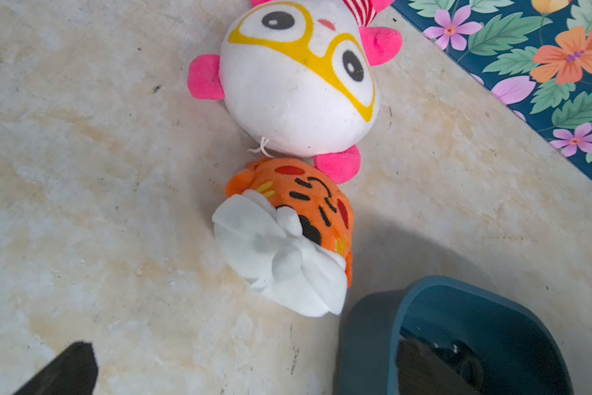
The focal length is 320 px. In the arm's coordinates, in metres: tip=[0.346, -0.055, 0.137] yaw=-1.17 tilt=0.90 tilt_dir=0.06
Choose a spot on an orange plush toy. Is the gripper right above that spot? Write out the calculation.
Orange plush toy: pixel (283, 221)
Where the gripper would land: (176, 331)
Offset right in the picture ≈ 0.043 m
Offset up in the picture ≈ 0.056 m
Picture right, in the arm's axes = (cos(yaw), sin(yaw)) = (cos(-1.17), sin(-1.17)) = (0.390, -0.921)
Picture up, in the arm's axes = (-sin(yaw), cos(yaw)) = (0.921, 0.390)
Move = offset right * picture right + offset up * picture up = 0.043 * (0.390, -0.921) + 0.056 * (0.921, 0.390) = (0.068, -0.018) m
Target = tip + move = (0.346, -0.055) + (0.068, -0.018) = (0.414, -0.073) m
Distance to move = sqrt(0.068^2 + (-0.018)^2) = 0.070 m
Lined up (within 0.02 m)? 0.070 >= 0.02, so no
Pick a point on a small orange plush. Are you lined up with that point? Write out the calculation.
Small orange plush: pixel (292, 183)
Where the gripper would land: (176, 331)
Offset right in the picture ≈ 0.058 m
Offset up in the picture ≈ 0.082 m
Picture right, in the arm's axes = (cos(yaw), sin(yaw)) = (cos(-1.17), sin(-1.17)) = (0.390, -0.921)
Picture up, in the arm's axes = (-sin(yaw), cos(yaw)) = (0.921, 0.390)
Move = offset right * picture right + offset up * picture up = 0.058 * (0.390, -0.921) + 0.082 * (0.921, 0.390) = (0.098, -0.021) m
Target = tip + move = (0.346, -0.055) + (0.098, -0.021) = (0.444, -0.076) m
Distance to move = sqrt(0.098^2 + (-0.021)^2) = 0.100 m
Lined up (within 0.02 m)? 0.100 >= 0.02, so no
